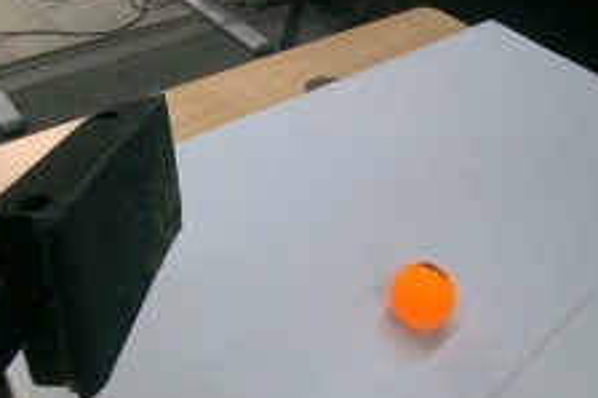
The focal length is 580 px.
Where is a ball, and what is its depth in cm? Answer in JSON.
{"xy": [423, 295], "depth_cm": 33.7}
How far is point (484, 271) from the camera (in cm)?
40.1
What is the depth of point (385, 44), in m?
0.684
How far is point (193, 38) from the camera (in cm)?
196.1
